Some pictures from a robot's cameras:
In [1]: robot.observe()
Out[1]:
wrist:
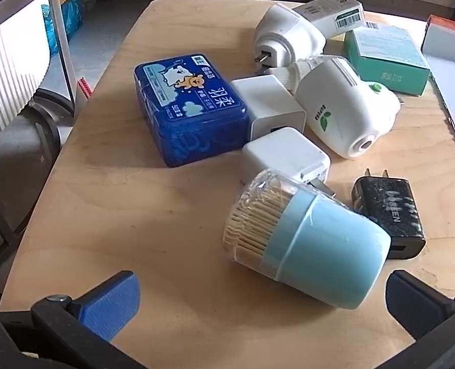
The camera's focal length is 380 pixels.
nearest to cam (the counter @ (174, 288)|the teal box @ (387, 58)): The counter.
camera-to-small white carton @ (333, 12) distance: 296 mm.
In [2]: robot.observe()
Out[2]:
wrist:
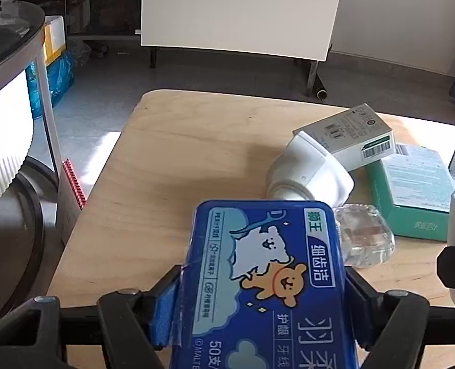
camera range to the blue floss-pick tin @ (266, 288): 118 mm.
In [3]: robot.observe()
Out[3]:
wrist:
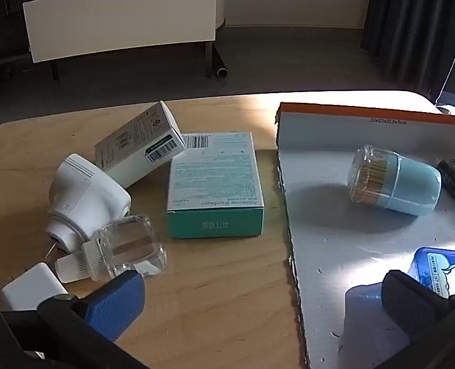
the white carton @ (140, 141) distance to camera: 292 mm.
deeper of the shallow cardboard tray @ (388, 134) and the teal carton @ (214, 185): The shallow cardboard tray.
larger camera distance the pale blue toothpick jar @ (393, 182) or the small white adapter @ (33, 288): The pale blue toothpick jar.
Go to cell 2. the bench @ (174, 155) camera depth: 332 mm.
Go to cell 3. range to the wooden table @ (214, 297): 238 mm.
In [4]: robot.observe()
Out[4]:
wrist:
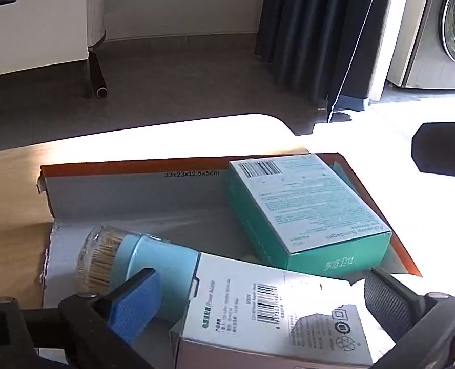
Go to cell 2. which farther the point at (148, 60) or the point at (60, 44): The point at (148, 60).
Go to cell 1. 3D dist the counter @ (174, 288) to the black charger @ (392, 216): 103 mm.
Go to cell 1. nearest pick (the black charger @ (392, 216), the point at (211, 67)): The black charger @ (392, 216).
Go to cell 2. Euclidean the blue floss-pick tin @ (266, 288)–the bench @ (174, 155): 229 mm.
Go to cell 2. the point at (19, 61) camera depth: 402 mm.
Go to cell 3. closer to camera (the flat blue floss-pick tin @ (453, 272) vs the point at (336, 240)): The flat blue floss-pick tin @ (453, 272).
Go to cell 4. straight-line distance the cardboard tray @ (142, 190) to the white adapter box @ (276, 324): 169 mm.
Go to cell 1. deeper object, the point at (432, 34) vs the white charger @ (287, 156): The point at (432, 34).
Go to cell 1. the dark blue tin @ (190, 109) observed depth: 202 mm.
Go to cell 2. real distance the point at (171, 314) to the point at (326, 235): 60 mm.
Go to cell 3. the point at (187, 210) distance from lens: 258 mm.
